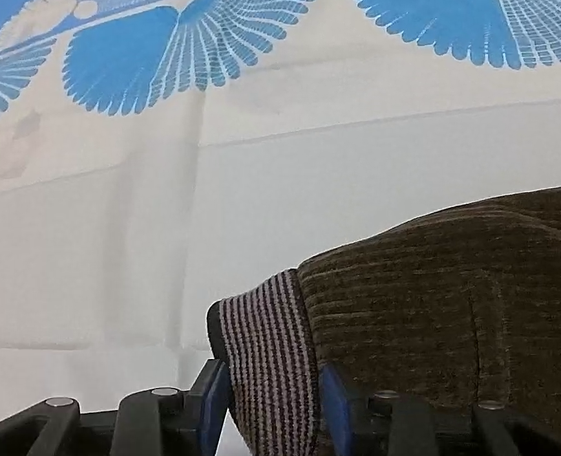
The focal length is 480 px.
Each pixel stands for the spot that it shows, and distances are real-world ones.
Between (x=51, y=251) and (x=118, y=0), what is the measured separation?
30.8 centimetres

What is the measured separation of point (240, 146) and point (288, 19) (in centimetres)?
13.7

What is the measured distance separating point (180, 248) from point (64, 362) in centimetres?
11.1

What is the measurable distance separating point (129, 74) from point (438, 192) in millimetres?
284

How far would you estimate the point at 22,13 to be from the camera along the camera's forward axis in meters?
0.537

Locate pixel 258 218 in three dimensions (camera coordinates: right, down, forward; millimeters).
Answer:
(-14, -6, 304)

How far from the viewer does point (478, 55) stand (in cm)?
32.9

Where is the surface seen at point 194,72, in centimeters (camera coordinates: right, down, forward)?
(-7.0, -12.9, 38.2)

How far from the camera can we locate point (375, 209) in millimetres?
289

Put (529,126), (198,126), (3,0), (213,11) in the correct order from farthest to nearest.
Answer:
(3,0) → (213,11) → (198,126) → (529,126)

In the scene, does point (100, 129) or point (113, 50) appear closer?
point (100, 129)

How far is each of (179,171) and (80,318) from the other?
0.123m

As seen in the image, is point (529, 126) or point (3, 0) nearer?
point (529, 126)

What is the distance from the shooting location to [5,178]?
15.21 inches

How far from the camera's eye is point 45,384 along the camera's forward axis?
11.25 inches

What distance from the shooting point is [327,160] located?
312mm

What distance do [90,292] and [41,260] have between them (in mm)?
60

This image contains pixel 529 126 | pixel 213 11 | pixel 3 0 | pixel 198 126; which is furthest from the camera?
pixel 3 0

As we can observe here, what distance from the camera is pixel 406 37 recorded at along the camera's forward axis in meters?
0.351

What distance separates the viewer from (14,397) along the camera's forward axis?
287 millimetres

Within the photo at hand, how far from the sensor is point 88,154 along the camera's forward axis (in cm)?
36.9

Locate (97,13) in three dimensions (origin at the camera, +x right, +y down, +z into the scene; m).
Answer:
(-0.203, -0.241, 0.475)

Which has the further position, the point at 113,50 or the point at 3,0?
the point at 3,0
